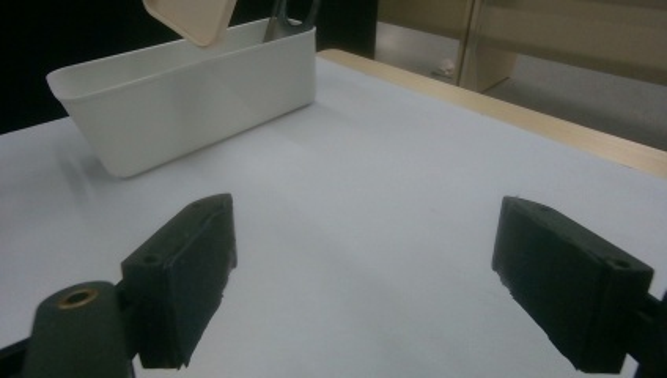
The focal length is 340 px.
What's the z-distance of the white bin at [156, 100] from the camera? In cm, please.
Around 32.5 cm

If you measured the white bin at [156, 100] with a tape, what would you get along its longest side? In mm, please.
Around 254 mm

